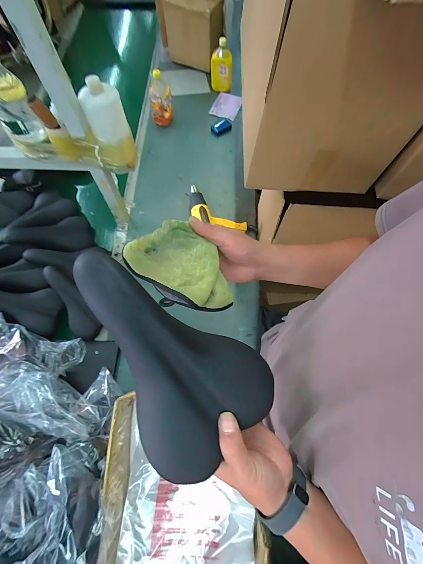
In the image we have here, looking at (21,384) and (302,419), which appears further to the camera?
(21,384)

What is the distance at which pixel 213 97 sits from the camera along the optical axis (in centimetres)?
139.7

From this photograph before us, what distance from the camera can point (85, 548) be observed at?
39.3 cm

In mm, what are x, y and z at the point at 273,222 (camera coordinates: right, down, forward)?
(207, -201, 848)

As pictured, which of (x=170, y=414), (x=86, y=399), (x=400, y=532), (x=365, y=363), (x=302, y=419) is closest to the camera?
(x=400, y=532)

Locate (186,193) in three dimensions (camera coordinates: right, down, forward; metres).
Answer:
(-0.108, -0.383, 1.087)

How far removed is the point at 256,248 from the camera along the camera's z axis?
1.292ft

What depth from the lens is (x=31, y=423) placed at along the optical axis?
1.804ft

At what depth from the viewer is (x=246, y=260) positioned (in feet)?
1.31

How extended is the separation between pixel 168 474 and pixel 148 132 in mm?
1339

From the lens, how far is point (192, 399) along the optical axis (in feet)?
0.86

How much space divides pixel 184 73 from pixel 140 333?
1756mm

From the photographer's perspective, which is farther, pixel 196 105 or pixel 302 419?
pixel 196 105

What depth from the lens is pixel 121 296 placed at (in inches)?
9.52

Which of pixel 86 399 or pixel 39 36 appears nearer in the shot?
pixel 39 36

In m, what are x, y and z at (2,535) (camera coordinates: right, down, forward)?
(-0.338, 0.410, 0.408)

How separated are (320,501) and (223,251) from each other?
0.33 meters

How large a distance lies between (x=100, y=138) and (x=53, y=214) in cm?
45.6

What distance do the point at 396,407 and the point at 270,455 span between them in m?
0.17

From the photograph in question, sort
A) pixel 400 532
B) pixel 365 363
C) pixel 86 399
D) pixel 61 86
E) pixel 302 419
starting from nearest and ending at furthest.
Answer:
pixel 400 532
pixel 365 363
pixel 302 419
pixel 61 86
pixel 86 399

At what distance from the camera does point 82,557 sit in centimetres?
38.4

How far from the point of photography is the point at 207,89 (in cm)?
143.5

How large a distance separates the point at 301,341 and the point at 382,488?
18.3 centimetres
